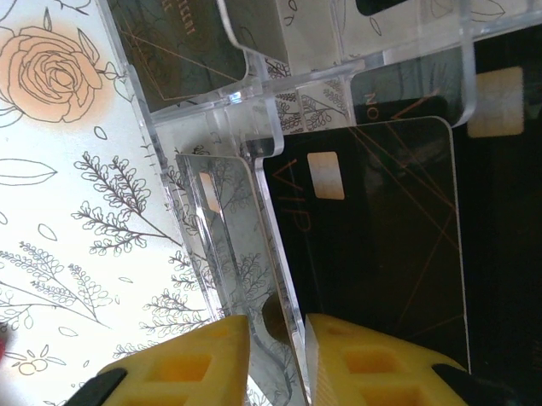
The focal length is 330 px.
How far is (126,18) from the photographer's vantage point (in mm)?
88

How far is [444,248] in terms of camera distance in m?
0.060

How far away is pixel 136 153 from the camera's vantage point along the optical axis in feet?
0.358

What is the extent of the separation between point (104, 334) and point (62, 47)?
96 mm

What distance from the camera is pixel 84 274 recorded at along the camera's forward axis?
114 mm

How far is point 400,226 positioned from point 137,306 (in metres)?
0.098

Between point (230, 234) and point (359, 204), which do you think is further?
point (230, 234)

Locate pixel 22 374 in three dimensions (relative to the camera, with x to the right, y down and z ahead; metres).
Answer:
(-0.087, 0.060, 0.117)

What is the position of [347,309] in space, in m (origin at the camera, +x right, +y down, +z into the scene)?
(0.019, 0.026, 0.082)

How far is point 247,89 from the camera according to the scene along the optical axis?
0.069 meters

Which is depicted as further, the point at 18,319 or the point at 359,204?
the point at 18,319

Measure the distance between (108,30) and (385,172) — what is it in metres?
0.091

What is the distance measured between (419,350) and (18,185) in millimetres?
120

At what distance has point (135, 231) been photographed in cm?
11.5

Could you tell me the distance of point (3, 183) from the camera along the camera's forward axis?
102 mm

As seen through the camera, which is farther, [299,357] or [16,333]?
[16,333]

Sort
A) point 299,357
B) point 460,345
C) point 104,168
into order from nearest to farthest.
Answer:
point 460,345, point 299,357, point 104,168

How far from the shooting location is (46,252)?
0.359ft

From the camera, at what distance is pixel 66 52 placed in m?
0.098

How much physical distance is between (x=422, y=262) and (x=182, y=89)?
6.7cm

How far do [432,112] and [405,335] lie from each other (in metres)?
0.048

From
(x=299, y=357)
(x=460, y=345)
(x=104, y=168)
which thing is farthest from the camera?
(x=104, y=168)

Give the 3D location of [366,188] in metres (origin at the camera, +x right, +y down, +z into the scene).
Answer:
(0.019, -0.003, 0.068)
